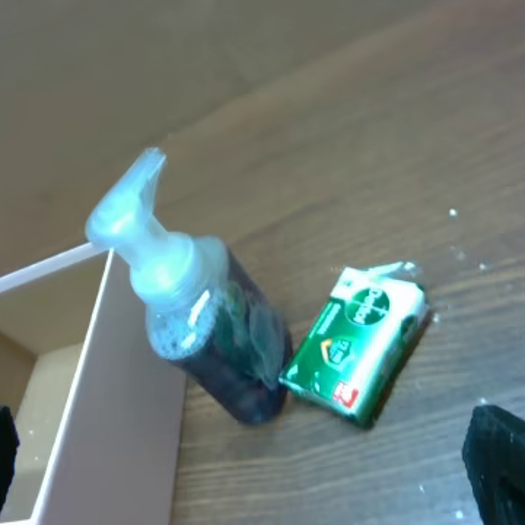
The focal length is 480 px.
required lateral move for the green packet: right
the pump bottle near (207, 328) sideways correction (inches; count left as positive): +0.6
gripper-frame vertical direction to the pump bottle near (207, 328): down
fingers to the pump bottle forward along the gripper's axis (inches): 5.3
